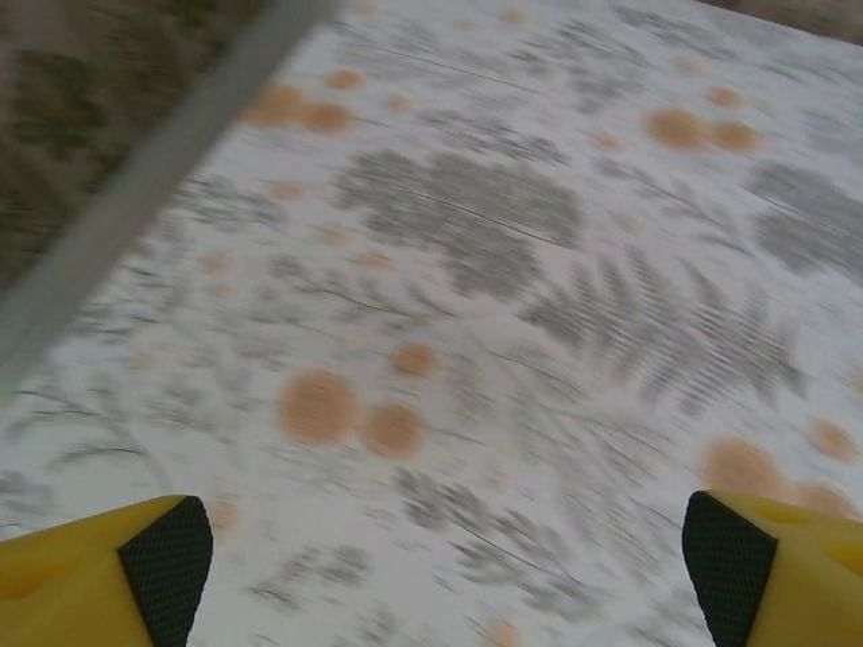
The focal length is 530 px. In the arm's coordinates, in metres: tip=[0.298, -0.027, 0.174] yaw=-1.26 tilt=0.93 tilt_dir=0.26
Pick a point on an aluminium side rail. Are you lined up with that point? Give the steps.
Aluminium side rail: at (135, 201)
Going straight down, the gripper lands at: (420, 564)
Error right in the picture ~ -0.181 m
Error up in the picture ~ 0.207 m
Picture right, in the arm's axes = (cos(yaw), sin(yaw)) = (cos(-1.26), sin(-1.26)) = (0.306, -0.952)
Picture up, in the arm's axes = (-sin(yaw), cos(yaw)) = (0.952, 0.306)
Move = error right * picture right + error up * picture up = -0.181 * (0.306, -0.952) + 0.207 * (0.952, 0.306) = (0.142, 0.236) m
Goal = tip + move = (0.298, -0.027) + (0.142, 0.236) = (0.440, 0.209) m
Length of the move = sqrt(0.142**2 + 0.236**2) = 0.275 m
Lined up (within 0.02 m)? 0.275 >= 0.02, so no
